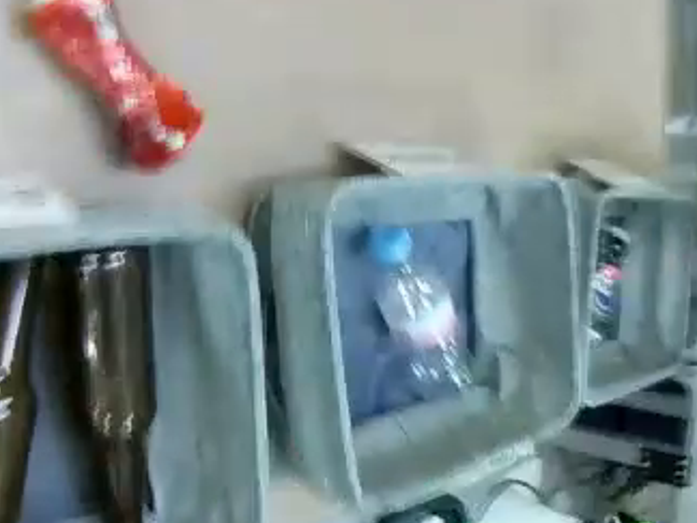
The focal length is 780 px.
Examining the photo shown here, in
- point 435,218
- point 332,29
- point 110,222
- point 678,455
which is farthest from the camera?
point 678,455

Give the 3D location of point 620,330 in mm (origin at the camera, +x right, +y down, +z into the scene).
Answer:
(349, 83, 958)

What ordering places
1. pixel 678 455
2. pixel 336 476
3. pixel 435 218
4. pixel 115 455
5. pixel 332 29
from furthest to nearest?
pixel 678 455, pixel 435 218, pixel 332 29, pixel 336 476, pixel 115 455

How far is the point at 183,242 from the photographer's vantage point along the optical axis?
454 millimetres

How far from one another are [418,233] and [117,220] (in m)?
0.319

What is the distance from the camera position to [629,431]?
7.214 feet

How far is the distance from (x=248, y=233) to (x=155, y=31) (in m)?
0.152

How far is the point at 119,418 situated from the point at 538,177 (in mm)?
388

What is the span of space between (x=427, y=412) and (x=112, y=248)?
356 mm

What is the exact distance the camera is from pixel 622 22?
35.69 inches

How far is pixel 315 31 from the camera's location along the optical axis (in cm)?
56.0

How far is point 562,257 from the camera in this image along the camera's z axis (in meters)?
0.677

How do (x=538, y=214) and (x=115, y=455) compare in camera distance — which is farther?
(x=538, y=214)

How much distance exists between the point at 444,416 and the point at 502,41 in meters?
0.359

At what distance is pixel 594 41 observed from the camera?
0.855 metres

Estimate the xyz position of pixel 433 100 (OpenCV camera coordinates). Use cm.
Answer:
(7.2, -14.0, 66.2)

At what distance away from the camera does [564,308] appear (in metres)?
0.679

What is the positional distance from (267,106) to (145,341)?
0.651 ft

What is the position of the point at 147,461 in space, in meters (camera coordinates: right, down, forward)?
(-0.132, 0.128, 0.486)

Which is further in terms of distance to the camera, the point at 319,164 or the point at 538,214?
the point at 538,214

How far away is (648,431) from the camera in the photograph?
2.176 metres

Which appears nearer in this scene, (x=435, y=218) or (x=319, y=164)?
(x=319, y=164)

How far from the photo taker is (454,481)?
0.551 metres
